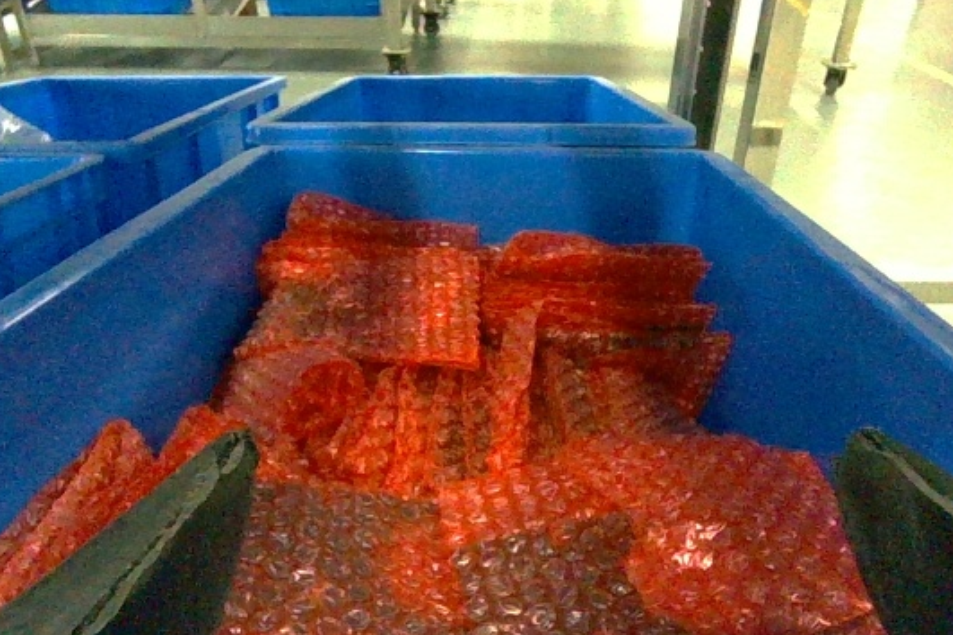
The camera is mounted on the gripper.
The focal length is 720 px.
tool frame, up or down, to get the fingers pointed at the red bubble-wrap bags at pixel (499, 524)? down
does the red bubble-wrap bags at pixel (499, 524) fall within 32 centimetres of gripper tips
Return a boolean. true
